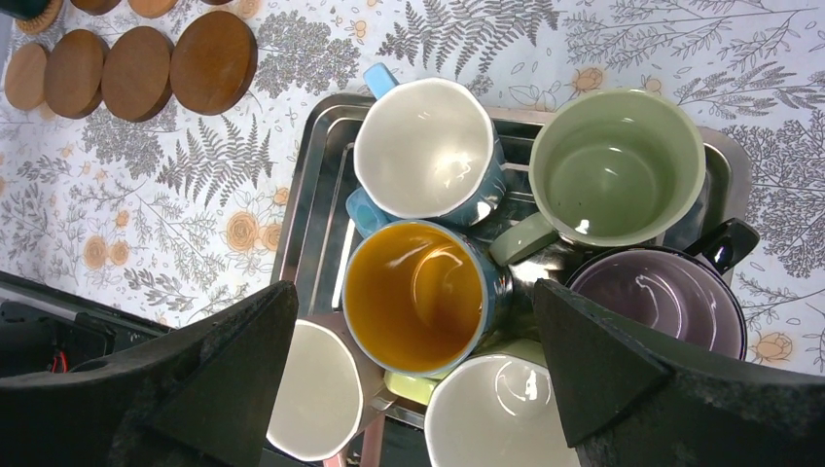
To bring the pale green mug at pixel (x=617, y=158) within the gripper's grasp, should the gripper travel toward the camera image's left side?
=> no
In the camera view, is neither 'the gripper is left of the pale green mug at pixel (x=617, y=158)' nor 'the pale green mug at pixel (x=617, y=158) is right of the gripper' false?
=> yes
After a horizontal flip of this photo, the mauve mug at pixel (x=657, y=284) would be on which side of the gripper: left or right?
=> left
